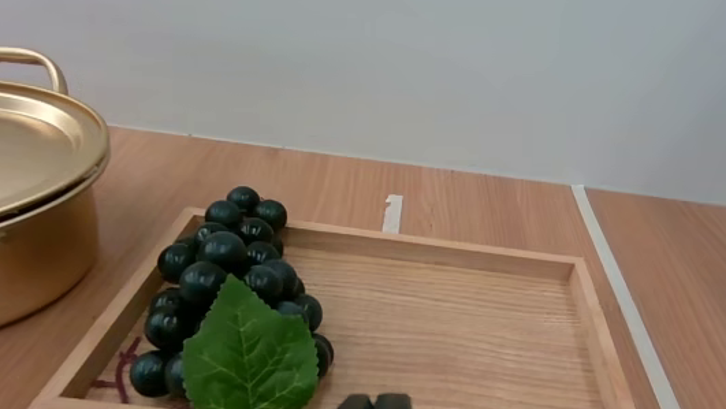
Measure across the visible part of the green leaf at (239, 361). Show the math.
Actual span: about 5.2 cm
Endpoints: (197, 334), (304, 403)
Apparent span = sqrt((304 - 197)^2 + (403 - 334)^2) = 127 px
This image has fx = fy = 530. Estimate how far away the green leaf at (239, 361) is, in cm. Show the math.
Distance from the camera = focal length * actual span / apparent span = 530 * 5.2 / 127 = 21.7 cm
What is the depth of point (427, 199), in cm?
43.4
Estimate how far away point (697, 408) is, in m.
0.291
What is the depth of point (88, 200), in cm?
28.4
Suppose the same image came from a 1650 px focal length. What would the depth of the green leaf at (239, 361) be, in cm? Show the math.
Distance from the camera = focal length * actual span / apparent span = 1650 * 5.2 / 127 = 67.6 cm
